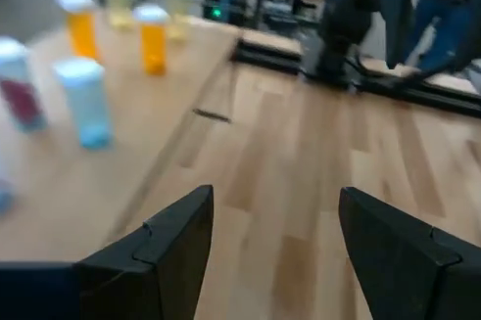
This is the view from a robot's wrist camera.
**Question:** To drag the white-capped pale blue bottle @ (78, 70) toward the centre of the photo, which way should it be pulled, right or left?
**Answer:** right

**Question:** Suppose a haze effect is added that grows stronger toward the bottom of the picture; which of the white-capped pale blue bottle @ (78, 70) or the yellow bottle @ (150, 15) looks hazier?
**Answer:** the white-capped pale blue bottle

